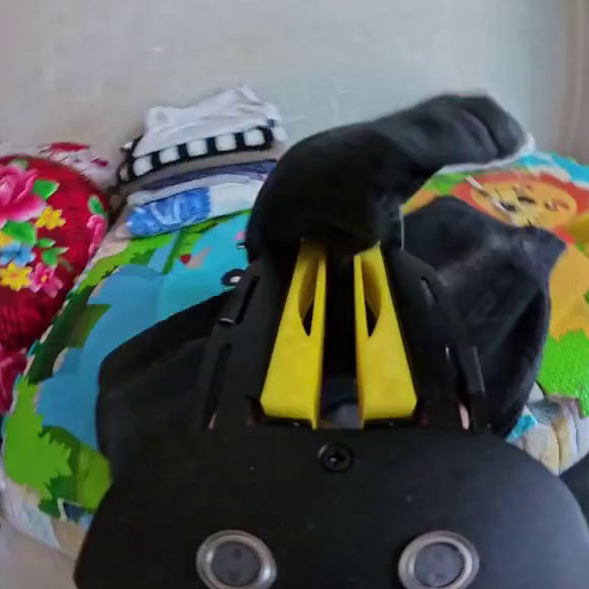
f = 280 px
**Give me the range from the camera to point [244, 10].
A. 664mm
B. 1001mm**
A. 664mm

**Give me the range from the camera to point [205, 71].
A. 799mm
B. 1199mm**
A. 799mm

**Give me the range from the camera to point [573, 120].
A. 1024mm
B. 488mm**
A. 1024mm

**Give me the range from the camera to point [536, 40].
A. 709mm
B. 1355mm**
A. 709mm

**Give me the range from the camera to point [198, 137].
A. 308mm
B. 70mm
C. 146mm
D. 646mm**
D. 646mm

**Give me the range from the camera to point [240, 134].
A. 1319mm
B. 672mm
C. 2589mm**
B. 672mm

